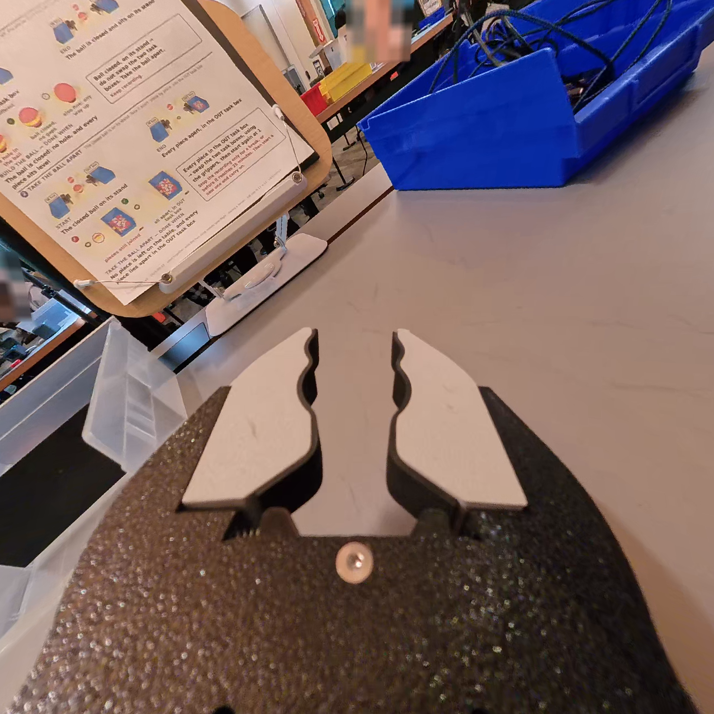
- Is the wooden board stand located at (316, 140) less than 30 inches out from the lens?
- yes
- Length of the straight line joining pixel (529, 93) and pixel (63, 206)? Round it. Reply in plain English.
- It's about 18 inches.
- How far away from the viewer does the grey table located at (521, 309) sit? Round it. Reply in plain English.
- 8 inches from the camera.
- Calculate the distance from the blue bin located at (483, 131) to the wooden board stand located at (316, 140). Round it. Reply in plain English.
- ~8 inches
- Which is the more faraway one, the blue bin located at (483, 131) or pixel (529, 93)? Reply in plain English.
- The blue bin located at (483, 131) lies farther out.
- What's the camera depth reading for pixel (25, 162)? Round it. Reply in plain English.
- I'd estimate 12 inches.
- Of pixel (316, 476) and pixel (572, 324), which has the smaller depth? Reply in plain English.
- pixel (316, 476)
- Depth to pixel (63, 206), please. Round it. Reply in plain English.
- The depth is 12 inches.
